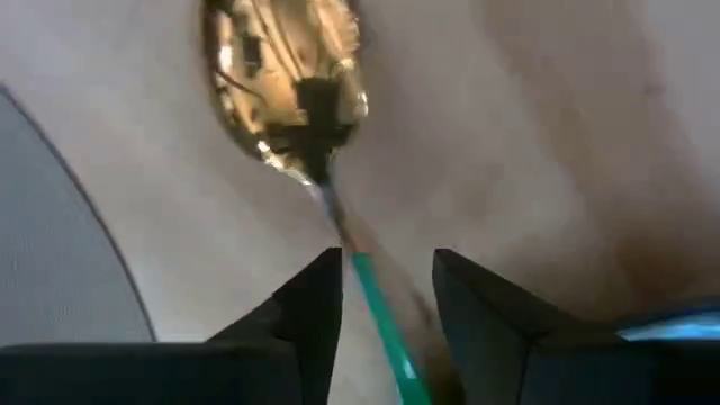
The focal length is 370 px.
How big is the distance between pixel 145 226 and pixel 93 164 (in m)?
0.024

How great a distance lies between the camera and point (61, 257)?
12.2 centimetres

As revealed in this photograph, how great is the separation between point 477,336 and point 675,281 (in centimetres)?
8.8

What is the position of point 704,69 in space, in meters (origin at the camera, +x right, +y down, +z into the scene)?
(0.090, -0.035, 0.094)

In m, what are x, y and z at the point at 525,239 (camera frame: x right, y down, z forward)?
(0.053, 0.011, 0.114)

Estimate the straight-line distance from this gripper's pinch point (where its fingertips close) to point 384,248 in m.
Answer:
0.009

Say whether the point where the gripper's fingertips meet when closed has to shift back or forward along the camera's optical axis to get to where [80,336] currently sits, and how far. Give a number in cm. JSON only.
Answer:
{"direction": "forward", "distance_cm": 2.6}

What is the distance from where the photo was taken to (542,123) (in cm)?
10.1

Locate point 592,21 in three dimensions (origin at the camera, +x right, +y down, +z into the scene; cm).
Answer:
(5.9, -4.6, 9.1)

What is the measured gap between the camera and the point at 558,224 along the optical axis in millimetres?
112

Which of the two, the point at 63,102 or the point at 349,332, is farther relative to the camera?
the point at 349,332

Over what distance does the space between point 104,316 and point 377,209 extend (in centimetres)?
10.7

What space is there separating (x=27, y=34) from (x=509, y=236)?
0.481 feet

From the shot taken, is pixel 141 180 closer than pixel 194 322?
Yes

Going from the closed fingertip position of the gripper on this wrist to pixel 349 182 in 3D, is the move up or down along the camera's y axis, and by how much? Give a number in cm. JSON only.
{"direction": "up", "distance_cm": 2.5}

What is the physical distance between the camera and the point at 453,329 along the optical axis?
0.298 ft

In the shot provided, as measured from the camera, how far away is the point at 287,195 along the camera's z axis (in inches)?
4.37

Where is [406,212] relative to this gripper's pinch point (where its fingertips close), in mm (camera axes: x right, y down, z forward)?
(4, -16, 3)

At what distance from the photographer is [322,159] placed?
0.103 meters

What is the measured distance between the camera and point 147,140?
0.347 ft

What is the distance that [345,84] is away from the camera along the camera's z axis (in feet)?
0.305

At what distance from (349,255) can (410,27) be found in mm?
69

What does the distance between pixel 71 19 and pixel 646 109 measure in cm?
15.5

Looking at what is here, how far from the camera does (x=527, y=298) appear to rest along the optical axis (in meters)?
0.074
